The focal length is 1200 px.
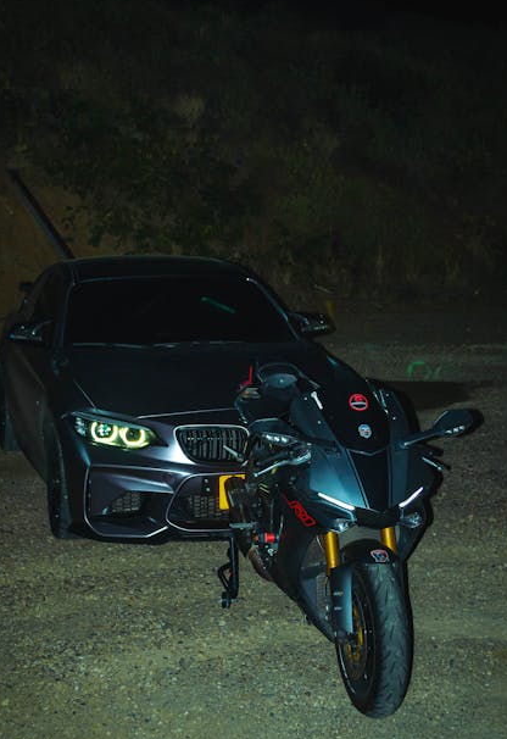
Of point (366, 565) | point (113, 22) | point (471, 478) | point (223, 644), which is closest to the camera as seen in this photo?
point (366, 565)

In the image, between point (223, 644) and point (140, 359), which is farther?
point (140, 359)

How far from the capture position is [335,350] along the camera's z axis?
15440 millimetres

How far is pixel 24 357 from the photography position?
848cm

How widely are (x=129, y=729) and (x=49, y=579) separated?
78.6 inches

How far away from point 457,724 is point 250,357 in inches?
120

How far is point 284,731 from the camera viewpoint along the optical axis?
472 centimetres

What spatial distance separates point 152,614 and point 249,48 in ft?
85.5

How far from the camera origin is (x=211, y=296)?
827 cm

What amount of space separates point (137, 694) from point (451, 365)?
9816mm

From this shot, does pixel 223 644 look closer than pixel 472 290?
Yes

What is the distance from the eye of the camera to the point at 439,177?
88.4ft

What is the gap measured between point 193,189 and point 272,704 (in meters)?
18.6

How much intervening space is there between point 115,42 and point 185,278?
21.5 metres

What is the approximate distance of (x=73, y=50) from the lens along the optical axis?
2681 cm

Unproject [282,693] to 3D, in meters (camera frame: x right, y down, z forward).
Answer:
(0.12, 1.36, 5.08)

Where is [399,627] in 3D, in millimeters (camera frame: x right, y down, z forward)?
(552, 978, 4571)

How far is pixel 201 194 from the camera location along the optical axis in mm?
22771

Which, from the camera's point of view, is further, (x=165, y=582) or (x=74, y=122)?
(x=74, y=122)

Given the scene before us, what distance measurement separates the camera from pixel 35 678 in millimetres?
5243

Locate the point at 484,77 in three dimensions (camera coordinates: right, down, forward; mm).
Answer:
(6329, -7999, 32893)

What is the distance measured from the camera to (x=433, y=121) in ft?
96.8

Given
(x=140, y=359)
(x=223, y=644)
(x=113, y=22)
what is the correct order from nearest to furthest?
1. (x=223, y=644)
2. (x=140, y=359)
3. (x=113, y=22)
